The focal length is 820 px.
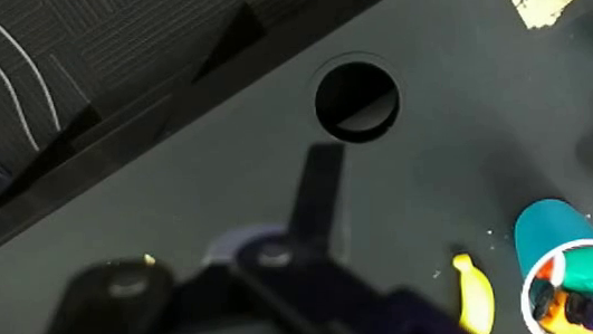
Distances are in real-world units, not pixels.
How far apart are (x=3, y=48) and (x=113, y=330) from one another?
4.930ft

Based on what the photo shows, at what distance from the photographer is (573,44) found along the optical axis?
669 millimetres

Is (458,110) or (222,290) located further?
(458,110)

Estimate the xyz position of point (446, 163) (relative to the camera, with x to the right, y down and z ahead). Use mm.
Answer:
(132, -3, 716)

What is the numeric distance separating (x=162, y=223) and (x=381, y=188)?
0.638 feet

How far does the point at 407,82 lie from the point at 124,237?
285 millimetres

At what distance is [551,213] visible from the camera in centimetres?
68.8

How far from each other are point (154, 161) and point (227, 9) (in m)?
0.771

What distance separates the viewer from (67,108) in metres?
1.536

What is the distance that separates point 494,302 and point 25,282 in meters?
0.422

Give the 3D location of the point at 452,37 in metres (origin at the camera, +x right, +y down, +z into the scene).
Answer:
(0.132, -0.109, 0.674)

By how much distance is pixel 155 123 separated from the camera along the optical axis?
2.651 feet

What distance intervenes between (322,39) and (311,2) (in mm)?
778

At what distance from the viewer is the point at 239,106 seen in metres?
0.708

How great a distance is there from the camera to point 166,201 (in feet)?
2.446

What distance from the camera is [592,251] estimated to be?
0.614 metres

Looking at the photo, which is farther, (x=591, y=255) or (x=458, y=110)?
(x=458, y=110)

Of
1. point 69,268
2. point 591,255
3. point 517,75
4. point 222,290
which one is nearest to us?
point 222,290

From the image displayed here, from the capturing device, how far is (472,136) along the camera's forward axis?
705 millimetres

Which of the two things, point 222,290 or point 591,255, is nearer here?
point 222,290

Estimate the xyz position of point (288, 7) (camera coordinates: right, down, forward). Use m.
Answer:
(-0.013, -0.282, 1.443)

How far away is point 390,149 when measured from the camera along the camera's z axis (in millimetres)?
714

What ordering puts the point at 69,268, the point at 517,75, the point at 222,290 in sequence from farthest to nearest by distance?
the point at 69,268 → the point at 517,75 → the point at 222,290
